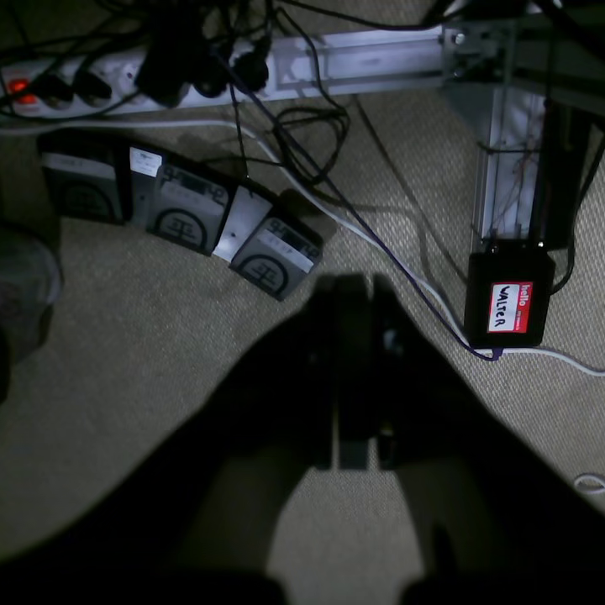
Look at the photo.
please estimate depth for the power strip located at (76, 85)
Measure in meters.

0.466 meters

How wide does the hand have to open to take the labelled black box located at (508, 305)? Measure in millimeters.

100 millimeters

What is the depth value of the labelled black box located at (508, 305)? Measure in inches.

22.6 inches

